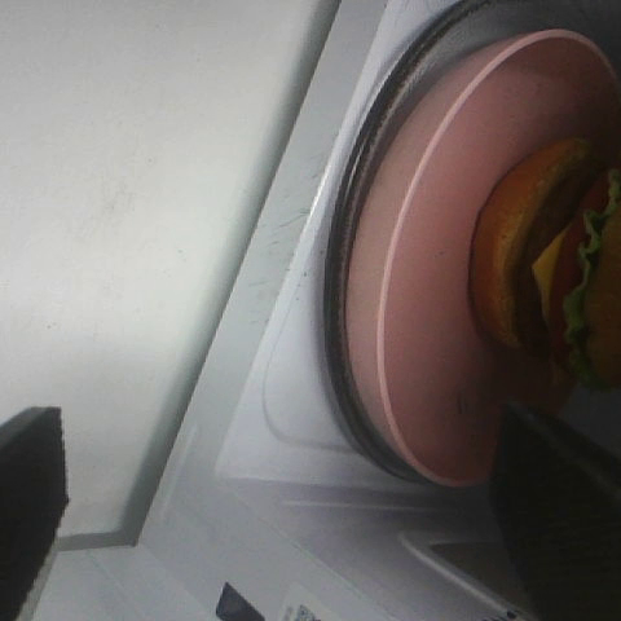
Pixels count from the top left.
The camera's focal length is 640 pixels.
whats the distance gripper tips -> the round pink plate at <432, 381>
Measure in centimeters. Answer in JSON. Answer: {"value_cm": 21.0}
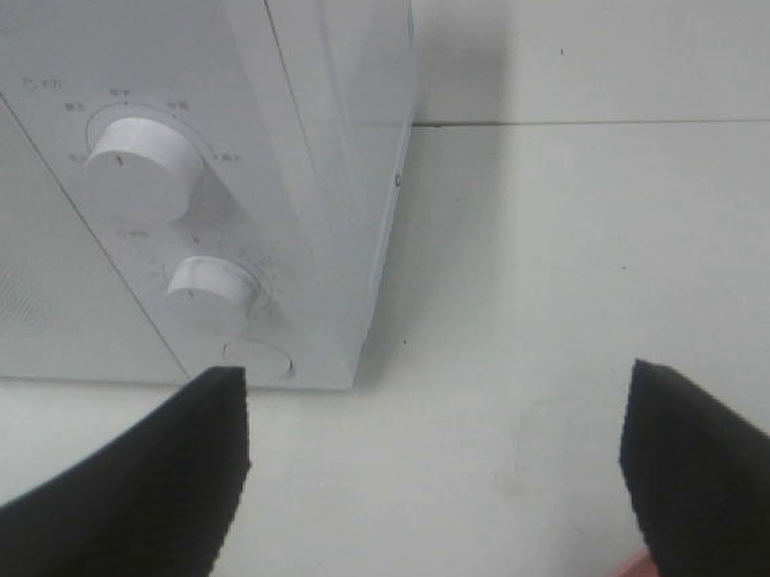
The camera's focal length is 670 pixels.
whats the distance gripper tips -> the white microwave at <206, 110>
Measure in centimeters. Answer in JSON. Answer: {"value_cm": 16.1}
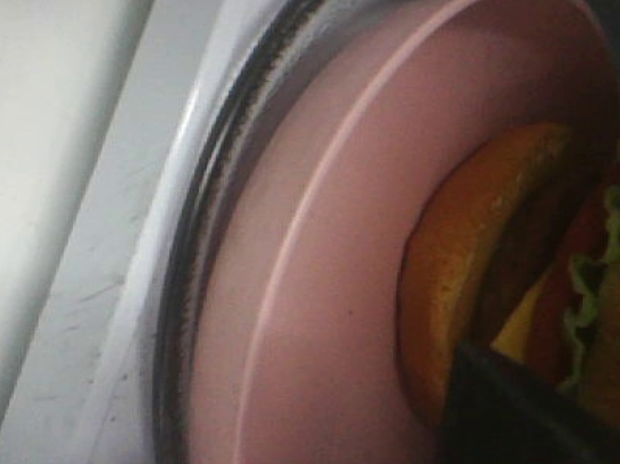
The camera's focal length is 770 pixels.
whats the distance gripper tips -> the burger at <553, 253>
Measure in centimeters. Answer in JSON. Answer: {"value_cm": 14.3}
